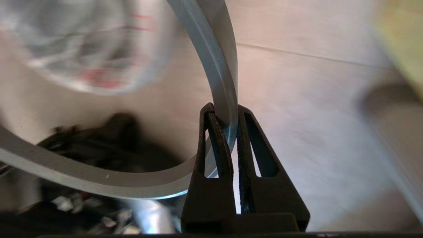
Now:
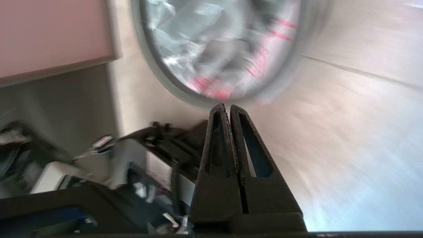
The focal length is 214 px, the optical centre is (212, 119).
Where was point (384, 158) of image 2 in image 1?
[266, 109]
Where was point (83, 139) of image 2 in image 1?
out of view
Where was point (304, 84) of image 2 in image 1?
[195, 61]
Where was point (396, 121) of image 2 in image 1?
[266, 78]
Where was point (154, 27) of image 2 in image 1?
[17, 22]
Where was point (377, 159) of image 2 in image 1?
[263, 111]
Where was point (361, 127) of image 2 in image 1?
[246, 88]
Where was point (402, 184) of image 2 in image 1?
[282, 125]
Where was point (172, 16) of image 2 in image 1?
[36, 9]
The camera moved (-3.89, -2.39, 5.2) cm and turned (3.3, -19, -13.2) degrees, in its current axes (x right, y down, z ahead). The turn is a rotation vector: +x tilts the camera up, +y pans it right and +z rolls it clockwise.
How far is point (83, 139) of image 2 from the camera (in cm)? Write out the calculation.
Match in image 1: out of view, so can't triangulate
Depth ~ 98.3 cm
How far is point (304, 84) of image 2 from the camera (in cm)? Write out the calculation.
Match in image 1: (195, 61)
Lens distortion: small
Corrected for the turn = (195, 61) rotated by (-3.3, 19, 13.2) degrees = (279, 78)
Parallax in x = 279 - 304 = -25 px
Pixels from centre = 279 - 212 = 67 px
Depth = (focal length * move right - pixels from centre * move ahead) / parallax = (214 * (-3.89) - 67 * 5.2) / (-25) = (-832.46 - 348.4) / (-25) = -1180.86 / (-25) = 47.2 cm
